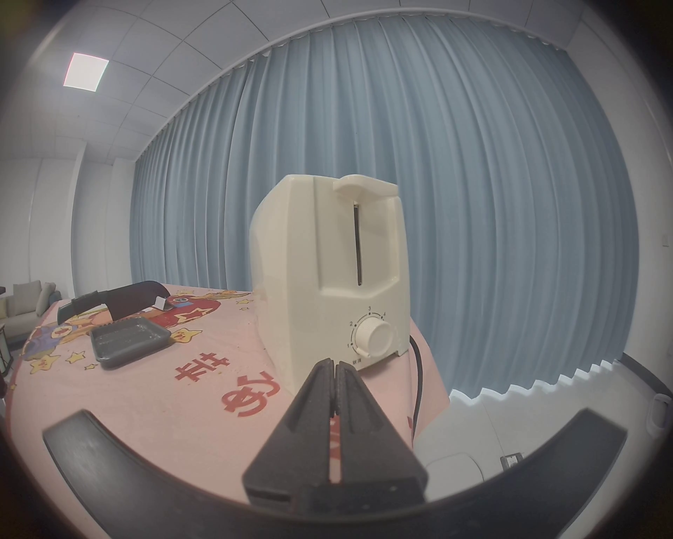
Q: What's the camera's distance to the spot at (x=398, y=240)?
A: The depth of the spot at (x=398, y=240) is 154 mm.
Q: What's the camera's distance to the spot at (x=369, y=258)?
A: The depth of the spot at (x=369, y=258) is 140 mm.
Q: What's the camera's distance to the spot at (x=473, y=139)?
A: The depth of the spot at (x=473, y=139) is 679 mm.
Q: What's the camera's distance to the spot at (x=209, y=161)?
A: The depth of the spot at (x=209, y=161) is 1178 mm.
